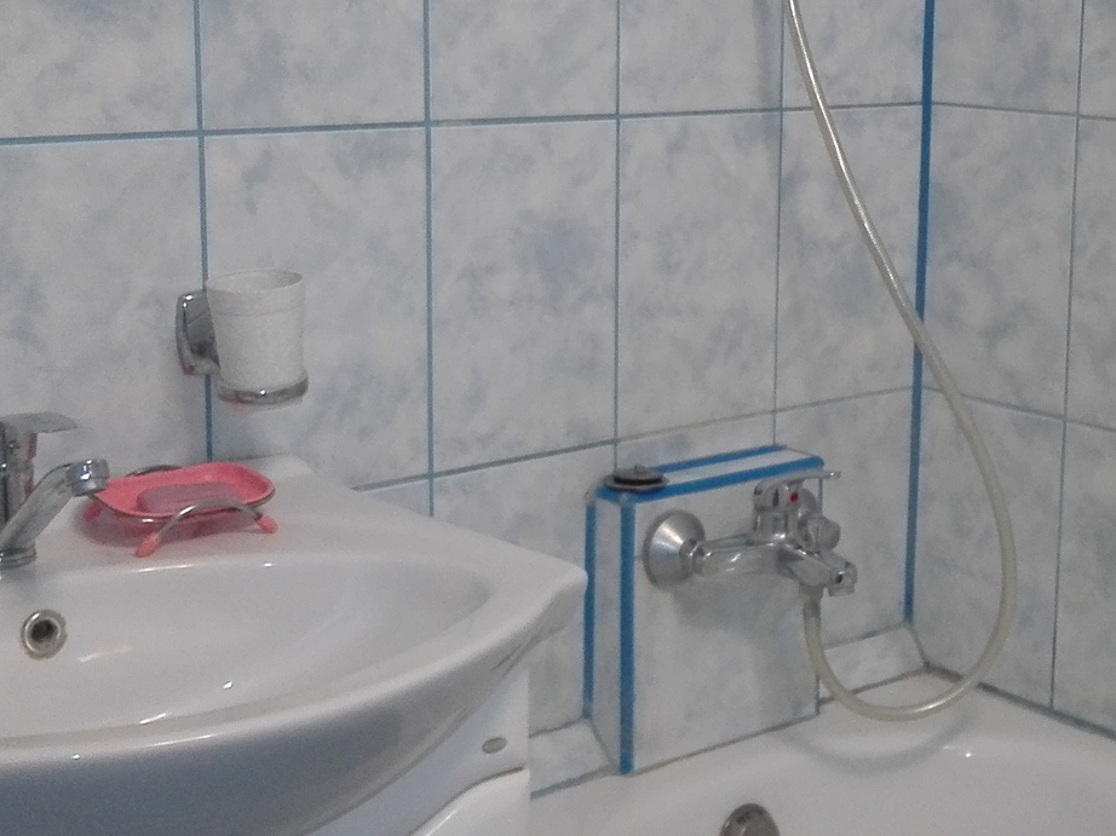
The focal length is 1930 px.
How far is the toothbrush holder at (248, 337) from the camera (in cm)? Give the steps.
Opposite edges: (242, 271), (243, 405)
Actual size ≈ 10.0 cm
Size in the image = √((243 - 242)² + (405 - 271)²) = 134 px
Depth = focal length × actual size / size in the image = 1930 × 10.0 / 134 = 144.0 cm
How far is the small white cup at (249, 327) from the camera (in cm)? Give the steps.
Opposite edges: (248, 270), (248, 398)
Actual size ≈ 9.5 cm
Size in the image = 398 - 270 = 128 px
Depth = focal length × actual size / size in the image = 1930 × 9.5 / 128 = 143.2 cm
